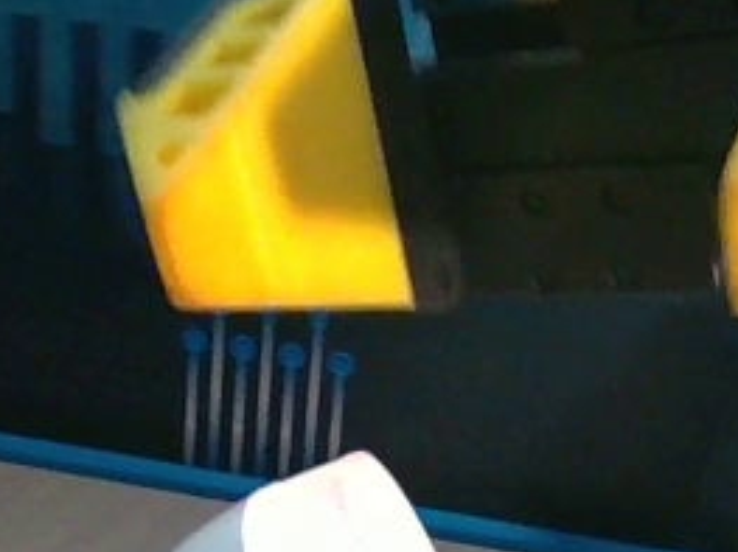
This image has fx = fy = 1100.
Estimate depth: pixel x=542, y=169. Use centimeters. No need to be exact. The camera is 20 centimeters from pixel x=542, y=169.
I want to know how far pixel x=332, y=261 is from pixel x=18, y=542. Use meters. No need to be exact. 0.55 meters
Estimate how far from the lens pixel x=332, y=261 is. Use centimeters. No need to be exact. Around 18 centimeters.
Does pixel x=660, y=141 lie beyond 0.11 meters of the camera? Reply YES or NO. YES
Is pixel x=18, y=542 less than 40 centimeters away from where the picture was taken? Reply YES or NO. NO
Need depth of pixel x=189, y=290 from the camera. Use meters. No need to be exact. 0.15 meters from the camera.
